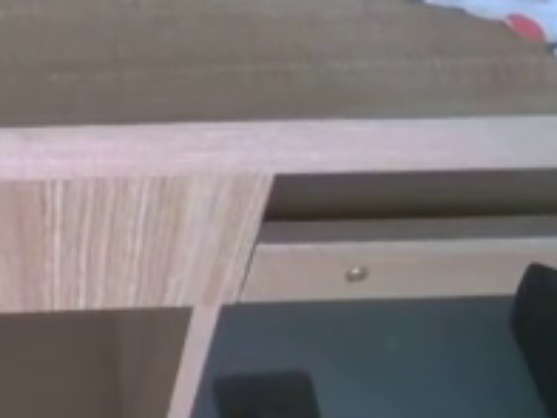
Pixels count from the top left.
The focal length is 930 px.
Less than 200 mm from the camera: is that where the spot at (200, 61) is? Answer yes or no.
No.
Could you estimate how far the spot at (55, 240) is from the camera? Give it in mm.
The distance from the camera to the spot at (55, 240) is 413 mm.
Estimate how far from the lens the spot at (223, 180) is. Give it in mm.
The distance from the camera to the spot at (223, 180) is 408 mm.
distance camera the spot at (75, 58)
Give it in mm.
Seen from the camera, the spot at (75, 58) lies at a depth of 363 mm.
I'm wondering how far the spot at (223, 180) is from the spot at (75, 58). Give it in mm.
The real-world distance between the spot at (75, 58) and the spot at (223, 180) is approximately 84 mm.
